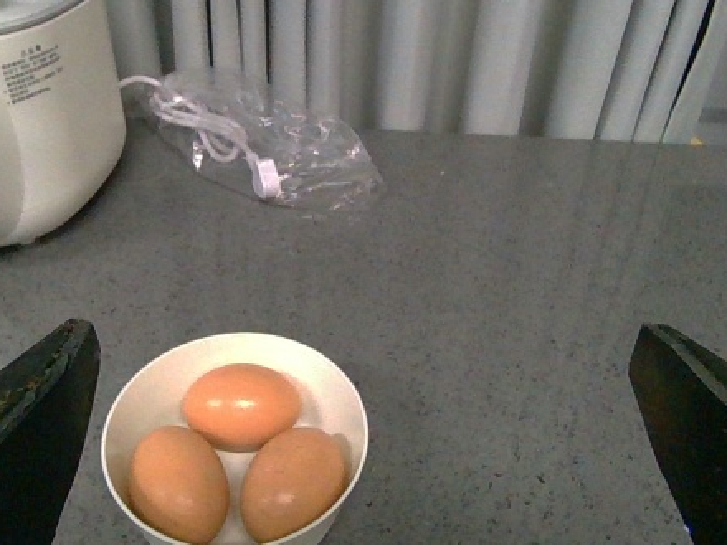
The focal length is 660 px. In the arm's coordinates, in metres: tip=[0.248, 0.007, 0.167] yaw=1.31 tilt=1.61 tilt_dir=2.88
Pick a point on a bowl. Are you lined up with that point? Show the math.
Bowl: pixel (126, 407)
Spot straight below the gripper: below the image
Offset right in the image: about -0.094 m
Offset up in the image: about 0.146 m
Image right, in the arm's axes = (cos(yaw), sin(yaw)) = (cos(1.31), sin(1.31)) = (0.258, 0.966)
Image up, in the arm's axes = (-sin(yaw), cos(yaw)) = (-0.966, 0.258)
Move = offset right * image right + offset up * image up = -0.094 * (0.258, 0.966) + 0.146 * (-0.966, 0.258) = (-0.165, -0.053) m
Goal = tip + move = (0.248, 0.007) + (-0.165, -0.053) = (0.083, -0.046) m
Length of the move = sqrt((-0.165)^2 + (-0.053)^2) = 0.173 m
Lined up (within 0.02 m)? 0.173 >= 0.02, so no
